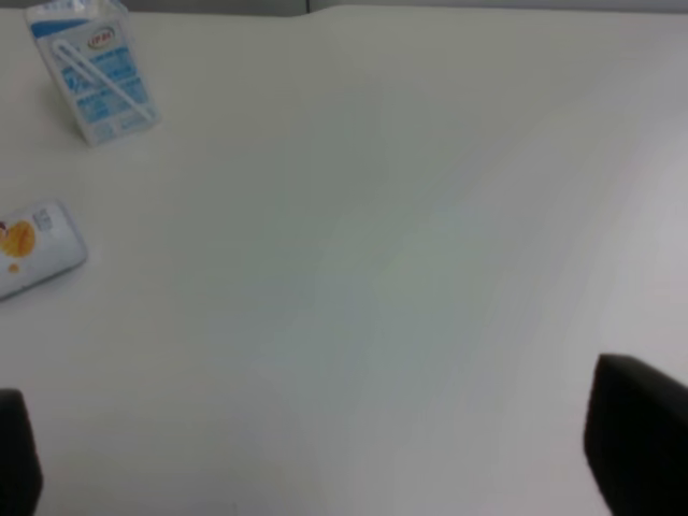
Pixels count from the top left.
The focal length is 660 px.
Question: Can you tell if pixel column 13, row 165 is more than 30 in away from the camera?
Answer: Nope

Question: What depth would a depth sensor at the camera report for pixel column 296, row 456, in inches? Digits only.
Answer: 14.8

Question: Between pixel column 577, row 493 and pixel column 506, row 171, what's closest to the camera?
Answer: pixel column 577, row 493

